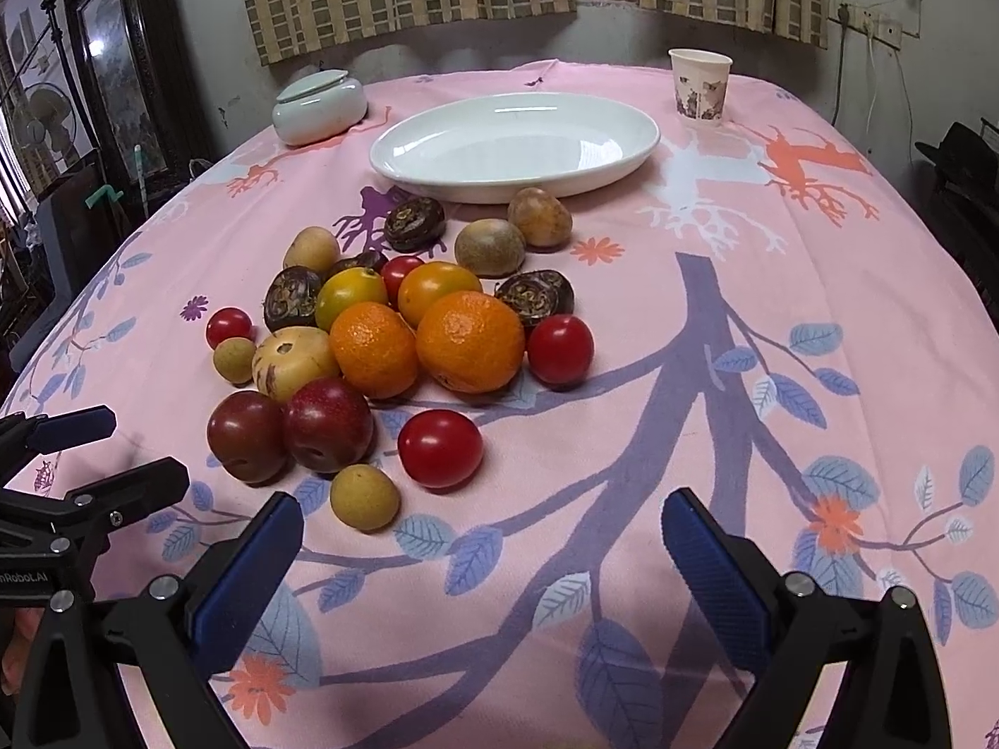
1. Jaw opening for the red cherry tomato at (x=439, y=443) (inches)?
1.2in
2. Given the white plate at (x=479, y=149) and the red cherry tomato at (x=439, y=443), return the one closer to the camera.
the red cherry tomato
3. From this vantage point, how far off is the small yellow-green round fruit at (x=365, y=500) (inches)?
5.9in
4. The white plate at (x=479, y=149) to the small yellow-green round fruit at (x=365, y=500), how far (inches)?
13.5in
